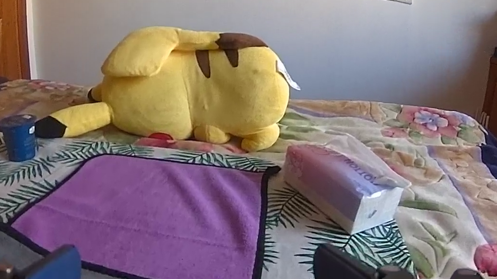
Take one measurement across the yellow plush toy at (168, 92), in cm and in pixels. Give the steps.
Actual span ≈ 21.5 cm
Edges: (165, 133), (173, 27)
Apparent span = sqrt((173 - 165)^2 + (133 - 27)^2) = 106 px
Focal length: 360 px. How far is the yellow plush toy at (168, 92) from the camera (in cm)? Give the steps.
Distance from the camera = focal length * actual span / apparent span = 360 * 21.5 / 106 = 73.0 cm
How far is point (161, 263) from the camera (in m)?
0.338
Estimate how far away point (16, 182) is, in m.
0.482
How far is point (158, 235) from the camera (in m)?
0.379
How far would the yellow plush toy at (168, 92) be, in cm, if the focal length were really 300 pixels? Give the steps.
Distance from the camera = focal length * actual span / apparent span = 300 * 21.5 / 106 = 60.8 cm
